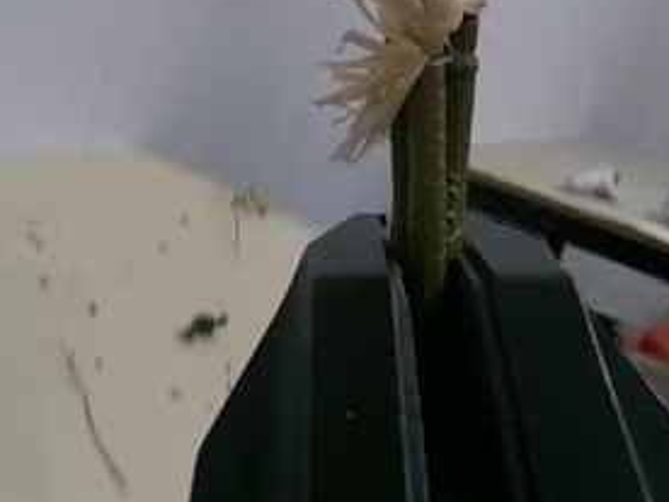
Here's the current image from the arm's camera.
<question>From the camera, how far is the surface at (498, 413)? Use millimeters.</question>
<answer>about 67 millimetres</answer>
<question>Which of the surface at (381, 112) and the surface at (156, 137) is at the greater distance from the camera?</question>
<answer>the surface at (156, 137)</answer>
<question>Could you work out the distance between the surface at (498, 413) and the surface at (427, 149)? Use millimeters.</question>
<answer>about 25 millimetres</answer>
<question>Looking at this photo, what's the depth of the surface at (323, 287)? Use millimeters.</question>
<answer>about 74 millimetres</answer>
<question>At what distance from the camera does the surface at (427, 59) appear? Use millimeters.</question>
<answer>about 81 millimetres</answer>
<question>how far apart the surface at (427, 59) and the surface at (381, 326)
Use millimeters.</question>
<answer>about 25 millimetres</answer>
